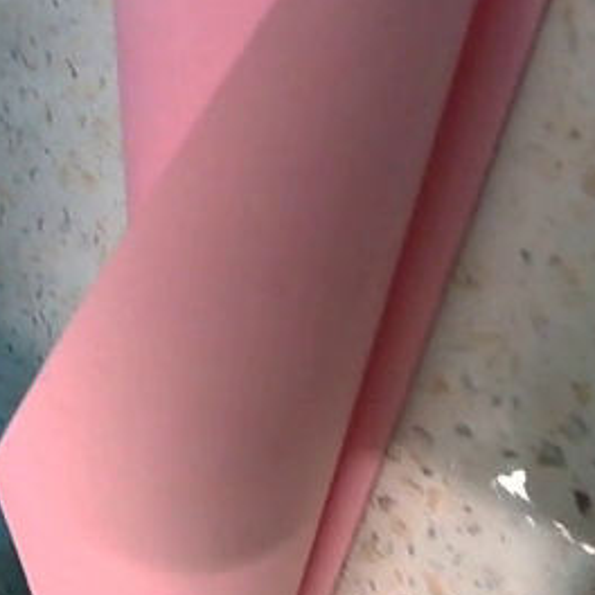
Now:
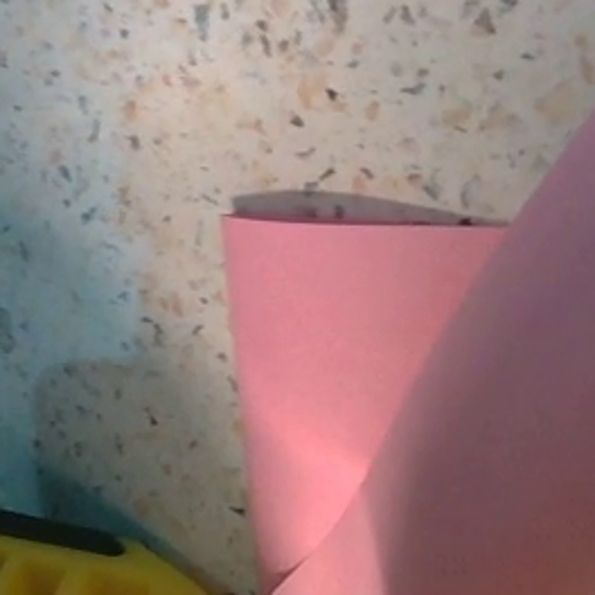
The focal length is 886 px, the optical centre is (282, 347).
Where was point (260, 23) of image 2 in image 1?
out of view
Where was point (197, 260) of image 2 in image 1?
out of view
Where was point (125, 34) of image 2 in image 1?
out of view
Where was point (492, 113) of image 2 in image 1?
out of view
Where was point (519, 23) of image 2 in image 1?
out of view
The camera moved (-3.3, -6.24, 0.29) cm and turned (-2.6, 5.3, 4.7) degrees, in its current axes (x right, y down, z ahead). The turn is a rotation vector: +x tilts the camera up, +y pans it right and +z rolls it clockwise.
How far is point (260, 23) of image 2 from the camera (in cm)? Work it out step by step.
In image 1: out of view, so can't triangulate
Depth by eye: about 10.6 cm
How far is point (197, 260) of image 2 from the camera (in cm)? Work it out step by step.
In image 1: out of view, so can't triangulate
Depth by eye: about 12.5 cm
